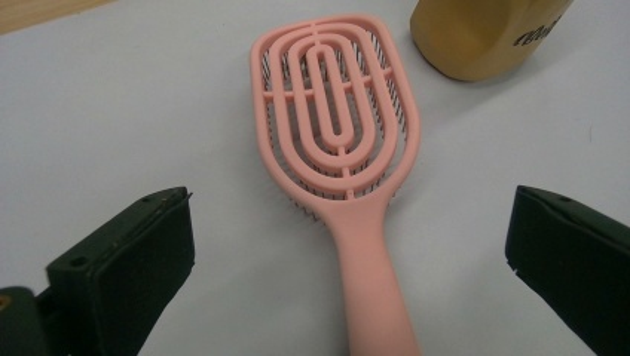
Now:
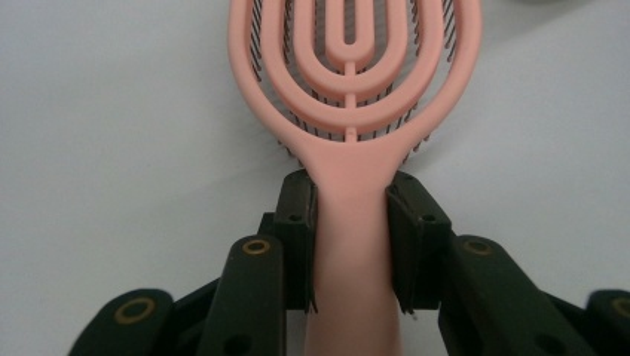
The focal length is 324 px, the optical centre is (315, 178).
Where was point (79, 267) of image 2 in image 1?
hidden
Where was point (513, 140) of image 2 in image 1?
[465, 188]
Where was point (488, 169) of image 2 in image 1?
[449, 212]
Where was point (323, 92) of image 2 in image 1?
[326, 169]
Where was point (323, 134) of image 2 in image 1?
[328, 196]
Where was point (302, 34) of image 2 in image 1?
[309, 136]
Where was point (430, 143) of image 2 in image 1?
[405, 196]
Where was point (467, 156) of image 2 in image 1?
[433, 203]
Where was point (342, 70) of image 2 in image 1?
[335, 152]
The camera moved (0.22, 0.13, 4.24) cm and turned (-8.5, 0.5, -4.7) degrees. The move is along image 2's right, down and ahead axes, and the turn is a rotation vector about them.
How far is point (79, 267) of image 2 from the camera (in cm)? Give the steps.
Same point in image 1: hidden, so can't triangulate
Depth by eye ≈ 10.4 cm
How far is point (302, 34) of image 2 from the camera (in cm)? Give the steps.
Same point in image 1: (309, 136)
Lens distortion: small
With the camera's turn undone = (309, 136) rotated by (8.5, -0.5, 4.7) degrees = (312, 85)
Shift in y = 85 − 34 = 51 px
Pixels from centre = 85 − 178 = -93 px
Depth = (focal length × move down − pixels from centre × move ahead) / shift = (324 × 0.13 − (-93) × 4.24) / 51 = (42.12 − (-394.32)) / 51 = 436.44 / 51 = 8.6 cm
